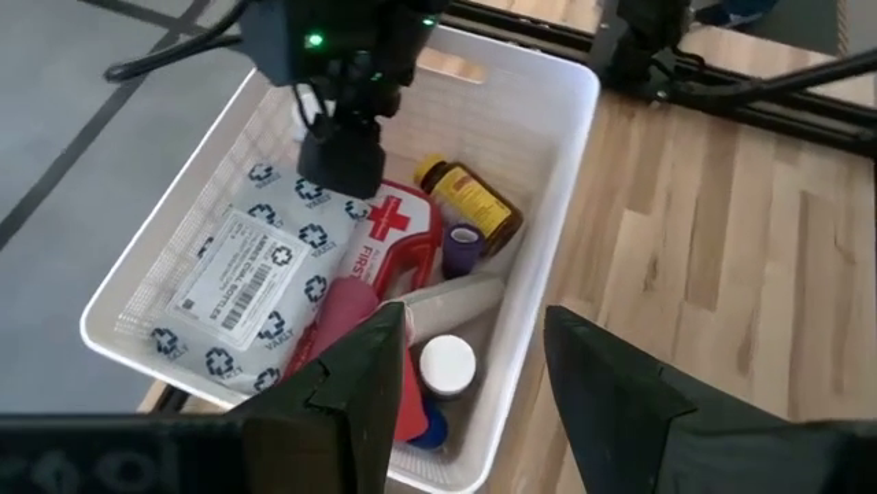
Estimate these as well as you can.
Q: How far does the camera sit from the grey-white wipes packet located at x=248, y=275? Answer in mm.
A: approx. 371 millimeters
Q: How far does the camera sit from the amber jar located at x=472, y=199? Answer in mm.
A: approx. 506 millimeters
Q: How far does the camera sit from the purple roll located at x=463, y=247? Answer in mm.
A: approx. 467 millimeters
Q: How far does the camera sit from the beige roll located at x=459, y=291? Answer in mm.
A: approx. 456 millimeters
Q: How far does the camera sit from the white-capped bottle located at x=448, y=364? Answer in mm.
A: approx. 397 millimeters
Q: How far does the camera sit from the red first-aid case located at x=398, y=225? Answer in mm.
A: approx. 482 millimeters
